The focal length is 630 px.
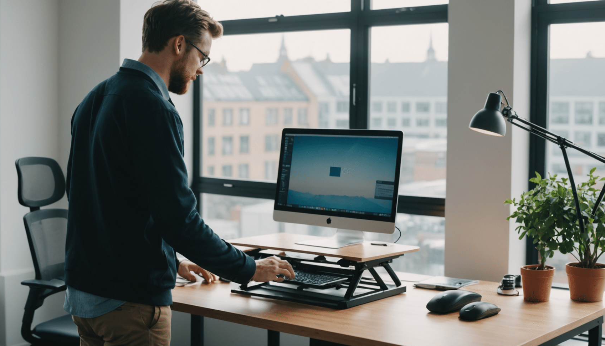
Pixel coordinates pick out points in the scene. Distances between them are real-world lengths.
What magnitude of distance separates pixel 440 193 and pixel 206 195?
59.8 inches

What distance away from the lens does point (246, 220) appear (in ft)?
12.0

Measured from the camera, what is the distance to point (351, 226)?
2.33 metres

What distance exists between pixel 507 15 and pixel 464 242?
93cm

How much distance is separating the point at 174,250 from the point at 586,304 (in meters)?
1.35

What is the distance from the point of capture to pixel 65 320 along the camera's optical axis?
288cm

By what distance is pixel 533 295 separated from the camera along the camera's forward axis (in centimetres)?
212

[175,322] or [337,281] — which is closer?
[337,281]

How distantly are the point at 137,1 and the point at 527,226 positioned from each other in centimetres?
253

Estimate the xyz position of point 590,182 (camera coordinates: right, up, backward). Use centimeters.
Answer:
(97, -3, -216)

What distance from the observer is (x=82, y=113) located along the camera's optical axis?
1649 mm

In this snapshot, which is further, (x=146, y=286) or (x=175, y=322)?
(x=175, y=322)

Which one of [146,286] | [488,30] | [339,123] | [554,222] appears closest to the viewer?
[146,286]

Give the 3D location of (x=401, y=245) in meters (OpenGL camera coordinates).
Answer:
(0.37, -0.27, -2.37)

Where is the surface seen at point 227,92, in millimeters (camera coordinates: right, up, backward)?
(-436, 472, -3693)

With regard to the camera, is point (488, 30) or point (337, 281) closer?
point (337, 281)

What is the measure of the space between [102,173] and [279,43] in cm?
209

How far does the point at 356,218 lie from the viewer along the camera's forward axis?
2324 mm

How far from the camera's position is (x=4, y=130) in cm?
356

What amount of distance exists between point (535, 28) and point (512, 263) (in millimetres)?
990

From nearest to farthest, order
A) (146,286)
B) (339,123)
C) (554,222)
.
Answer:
1. (146,286)
2. (554,222)
3. (339,123)

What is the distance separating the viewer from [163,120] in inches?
59.9

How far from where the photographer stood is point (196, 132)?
3839 millimetres
